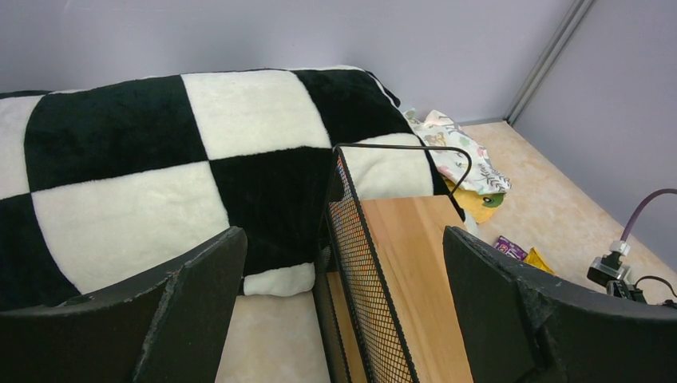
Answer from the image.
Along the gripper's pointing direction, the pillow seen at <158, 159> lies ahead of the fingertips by 16.6 cm.
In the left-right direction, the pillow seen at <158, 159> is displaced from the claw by 18.8 cm to the left.
